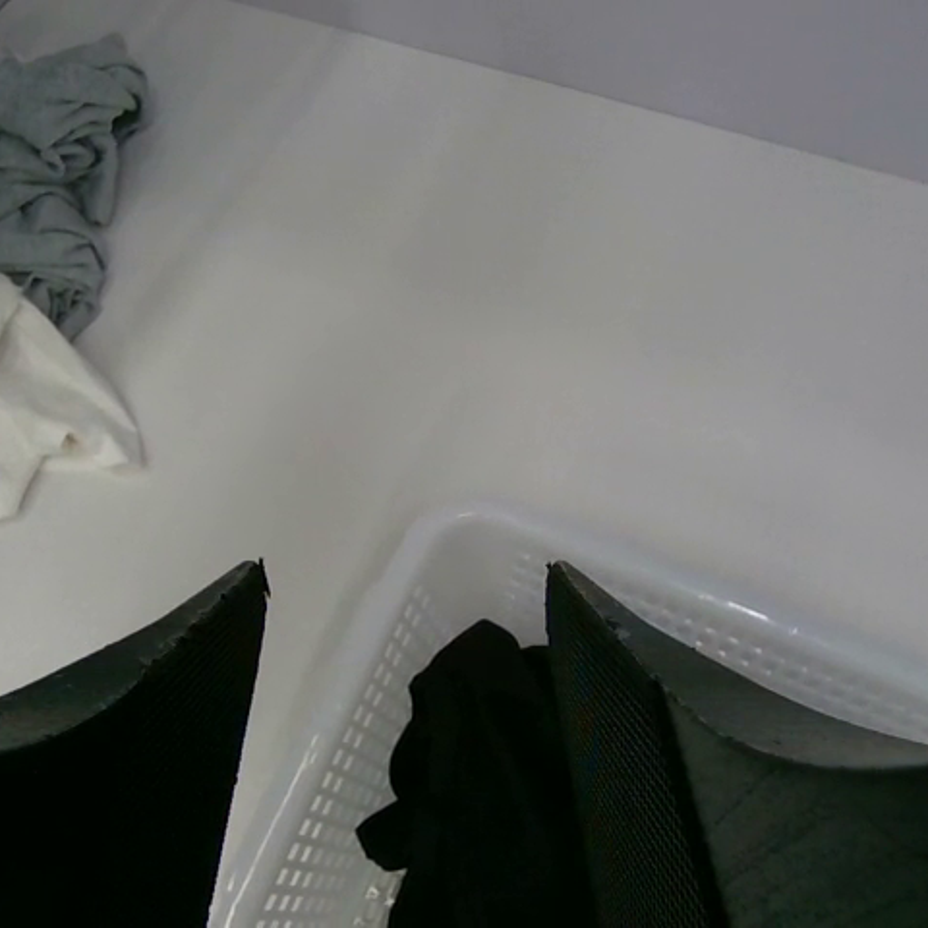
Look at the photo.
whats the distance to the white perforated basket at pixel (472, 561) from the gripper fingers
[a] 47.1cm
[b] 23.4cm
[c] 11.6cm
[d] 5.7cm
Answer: b
